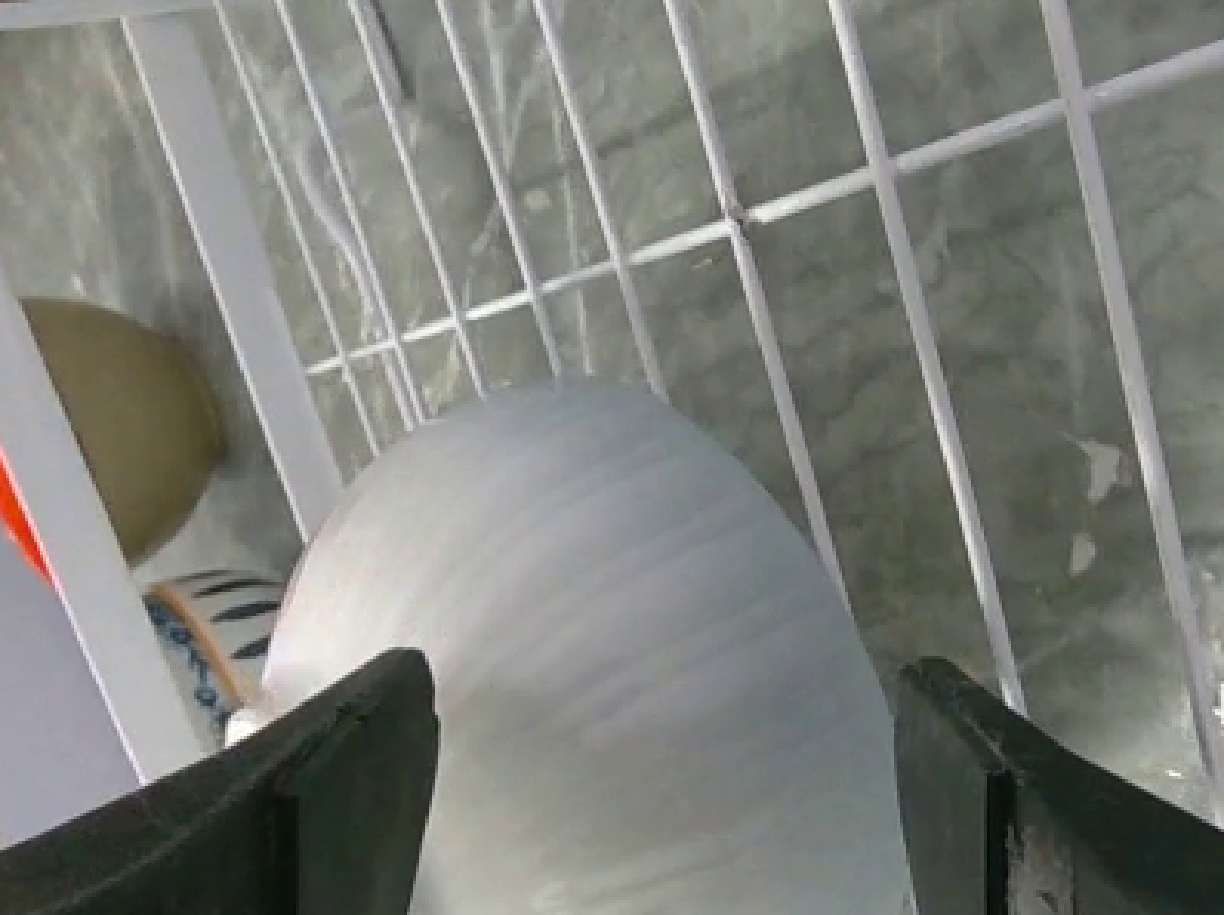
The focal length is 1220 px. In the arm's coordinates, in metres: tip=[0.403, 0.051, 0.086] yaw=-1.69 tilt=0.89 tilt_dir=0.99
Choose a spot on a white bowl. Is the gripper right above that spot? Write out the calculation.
White bowl: at (599, 728)
Spot straight below the gripper: (772, 624)
Gap right in the picture ≈ -0.007 m
Gap up in the picture ≈ -0.009 m
Picture right, in the arm's axes = (cos(yaw), sin(yaw)) = (cos(-1.69), sin(-1.69)) = (-0.119, -0.993)
Picture up, in the arm's axes = (-sin(yaw), cos(yaw)) = (0.993, -0.119)
Move = gap right × picture right + gap up × picture up = -0.007 × (-0.119, -0.993) + (-0.009) × (0.993, -0.119) = (-0.008, 0.008) m
Goal = tip + move = (0.403, 0.051) + (-0.008, 0.008) = (0.395, 0.059) m
Length of the move = √((-0.008)² + 0.008²) = 0.011 m
Lined up (within 0.02 m)? 0.011 < 0.02, so yes
